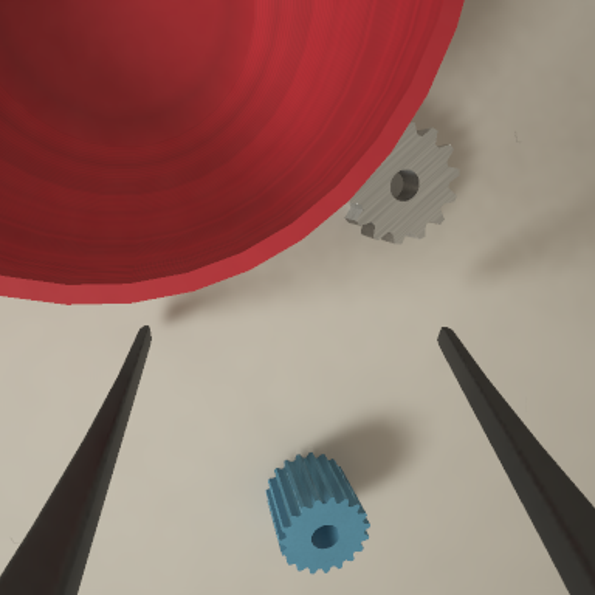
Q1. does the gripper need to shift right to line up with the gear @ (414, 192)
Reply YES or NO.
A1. YES

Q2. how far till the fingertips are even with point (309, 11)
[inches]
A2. 0.8 in ahead.

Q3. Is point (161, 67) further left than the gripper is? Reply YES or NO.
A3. YES

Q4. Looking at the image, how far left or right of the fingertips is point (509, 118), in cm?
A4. Estimate: 5.3 cm right.

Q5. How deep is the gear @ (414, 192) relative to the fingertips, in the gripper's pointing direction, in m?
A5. Still 0.019 m.

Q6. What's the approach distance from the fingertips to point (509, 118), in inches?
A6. Point (509, 118) is 1.4 in ahead.

